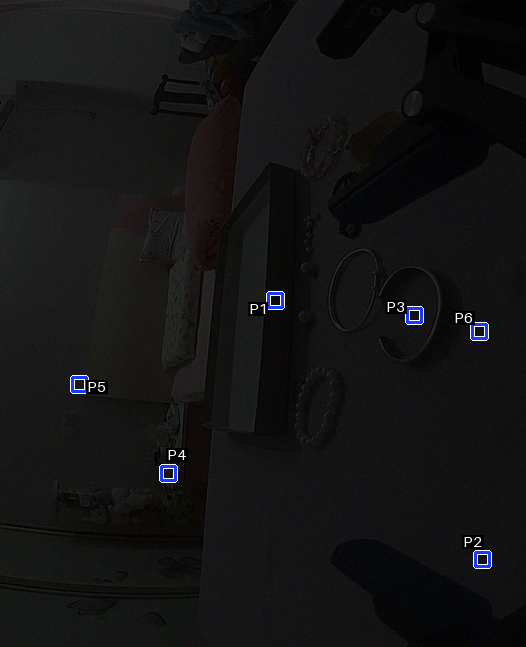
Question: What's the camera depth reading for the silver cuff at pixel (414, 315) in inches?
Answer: about 9.6 inches

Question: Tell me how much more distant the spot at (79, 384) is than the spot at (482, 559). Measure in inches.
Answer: about 80.3 inches

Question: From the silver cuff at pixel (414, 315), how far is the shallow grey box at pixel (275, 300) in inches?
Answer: about 7.2 inches

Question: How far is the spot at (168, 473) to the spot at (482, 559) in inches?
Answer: about 84.5 inches

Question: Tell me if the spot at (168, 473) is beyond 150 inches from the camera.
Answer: no

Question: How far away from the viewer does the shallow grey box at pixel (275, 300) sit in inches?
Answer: about 15.8 inches

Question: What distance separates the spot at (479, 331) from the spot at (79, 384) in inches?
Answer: about 94.7 inches

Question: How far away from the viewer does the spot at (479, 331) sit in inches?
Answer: about 7.5 inches

